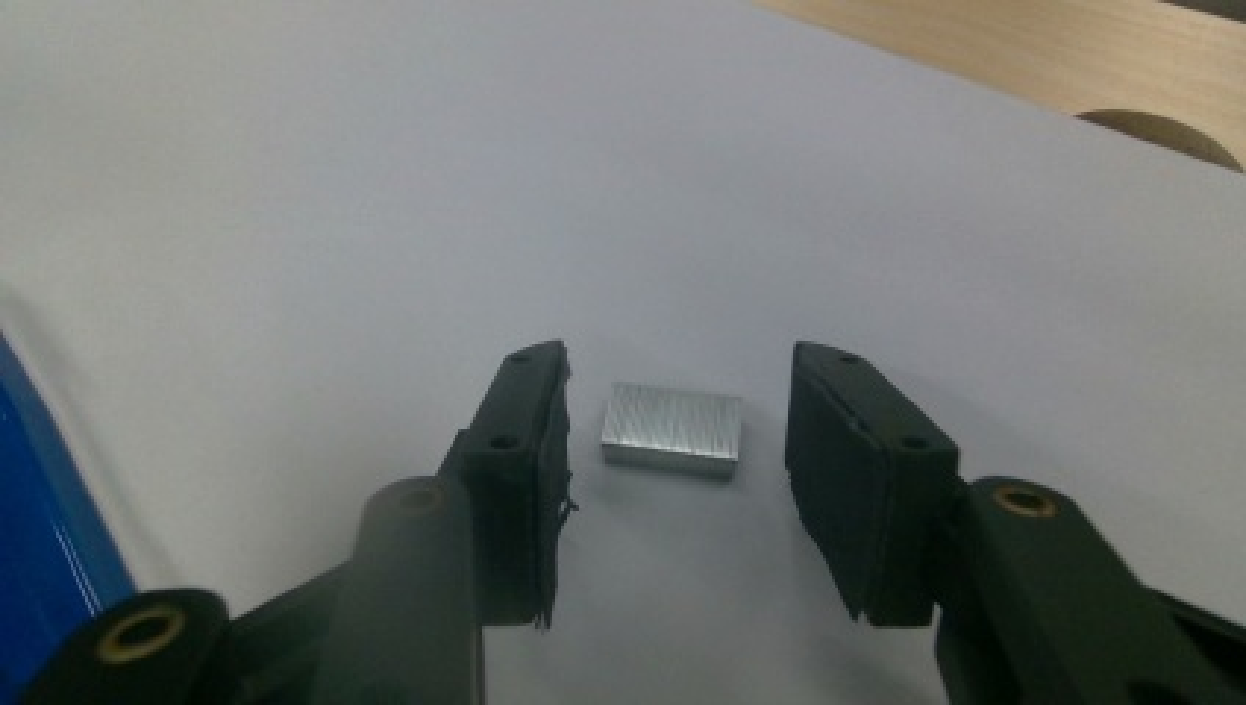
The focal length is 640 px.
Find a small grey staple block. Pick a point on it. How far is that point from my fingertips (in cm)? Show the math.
Where the fingertips would meet: pixel (672, 389), depth ≈ 11.2 cm
Small grey staple block: pixel (671, 430), depth ≈ 11.3 cm
Ahead = object depth − fingertip depth = 11.3 − 11.2 = 0.1 cm
Right of the fingertips ≈ 0.0 cm
Down from the fingertips ≈ 0.7 cm
Straight-line distance = √(ahead² + right² + down²) = √(0.1² + 0.0² + 0.7²) = 0.7 cm
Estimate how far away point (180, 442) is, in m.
0.13
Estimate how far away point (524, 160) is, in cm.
16.0
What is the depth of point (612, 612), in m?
0.10
